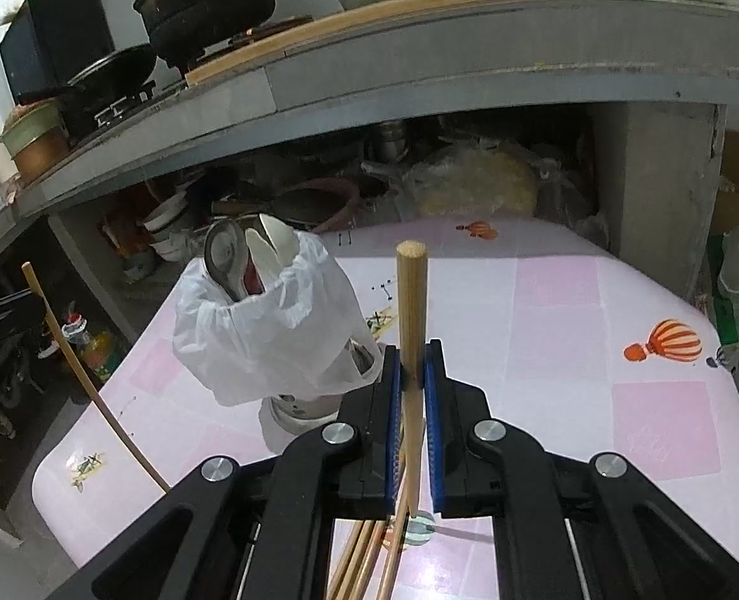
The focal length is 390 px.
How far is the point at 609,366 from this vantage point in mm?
311

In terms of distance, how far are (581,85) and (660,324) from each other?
0.258 m

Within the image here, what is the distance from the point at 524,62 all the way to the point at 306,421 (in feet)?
1.273

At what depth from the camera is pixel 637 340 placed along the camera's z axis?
316mm

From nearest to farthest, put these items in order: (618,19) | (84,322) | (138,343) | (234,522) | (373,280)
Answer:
1. (234,522)
2. (618,19)
3. (373,280)
4. (138,343)
5. (84,322)

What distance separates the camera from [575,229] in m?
0.554

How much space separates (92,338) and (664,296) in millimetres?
1500

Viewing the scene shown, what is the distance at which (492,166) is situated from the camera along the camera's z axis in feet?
1.757

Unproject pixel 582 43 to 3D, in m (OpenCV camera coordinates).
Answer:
(0.182, -0.221, 0.248)

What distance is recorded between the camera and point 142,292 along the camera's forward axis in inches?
39.50

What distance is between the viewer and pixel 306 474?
71 millimetres

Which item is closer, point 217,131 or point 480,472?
point 480,472

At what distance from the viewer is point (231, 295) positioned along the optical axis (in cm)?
32.2

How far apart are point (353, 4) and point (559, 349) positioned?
647mm

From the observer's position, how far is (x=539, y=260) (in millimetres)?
444

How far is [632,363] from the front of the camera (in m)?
0.303

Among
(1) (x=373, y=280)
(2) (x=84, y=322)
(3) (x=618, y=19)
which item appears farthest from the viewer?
(2) (x=84, y=322)

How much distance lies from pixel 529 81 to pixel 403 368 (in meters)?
0.337

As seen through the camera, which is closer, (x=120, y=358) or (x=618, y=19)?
(x=618, y=19)

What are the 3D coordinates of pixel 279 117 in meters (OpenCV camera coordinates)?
(-0.106, -0.203, 0.401)

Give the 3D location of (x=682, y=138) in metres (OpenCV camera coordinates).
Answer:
(0.344, -0.172, 0.303)

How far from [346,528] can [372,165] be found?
0.598m

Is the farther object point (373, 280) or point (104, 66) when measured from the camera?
point (104, 66)
